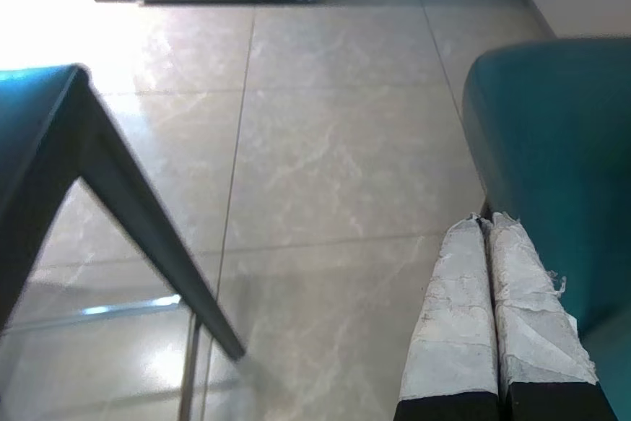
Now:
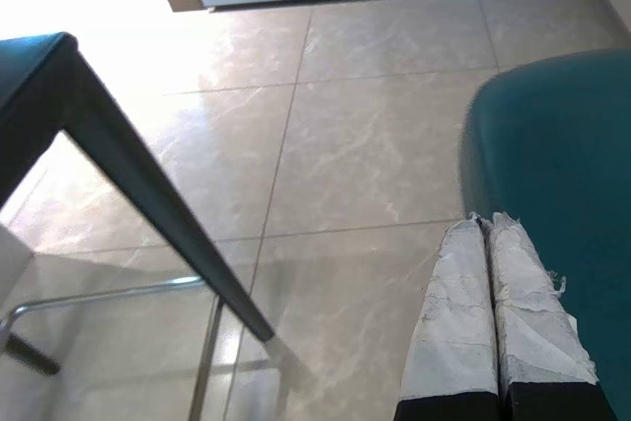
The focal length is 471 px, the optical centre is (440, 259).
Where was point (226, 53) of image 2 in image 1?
[163, 52]
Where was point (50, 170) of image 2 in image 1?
out of view
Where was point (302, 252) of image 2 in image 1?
[266, 267]
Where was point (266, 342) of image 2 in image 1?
[237, 360]
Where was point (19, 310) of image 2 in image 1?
out of view
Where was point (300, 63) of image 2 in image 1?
[247, 68]
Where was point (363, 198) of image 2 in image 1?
[325, 211]
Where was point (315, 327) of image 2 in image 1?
[287, 344]
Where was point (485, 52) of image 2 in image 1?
[435, 67]
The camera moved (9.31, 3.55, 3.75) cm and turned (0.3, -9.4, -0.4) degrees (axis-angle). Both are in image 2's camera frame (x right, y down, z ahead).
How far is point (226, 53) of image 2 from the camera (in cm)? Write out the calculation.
Same point in image 1: (163, 52)
Lens distortion: small
Corrected for the turn = (163, 52) rotated by (-0.3, 9.4, 0.4) degrees = (260, 69)
Parallax in x = 260 − 226 = 34 px
Pixels from centre = 260 − 440 = -180 px
Depth = (focal length × move right − pixels from centre × move ahead) ÷ parallax = (471 × 9.31 − (-180) × 3.75) ÷ 34 = (4385.01 − (-675)) ÷ 34 = 5060.01 ÷ 34 = 148.8 cm
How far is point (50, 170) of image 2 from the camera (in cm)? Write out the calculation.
Same point in image 1: out of view, so can't triangulate
Depth by eye ≈ 119.9 cm
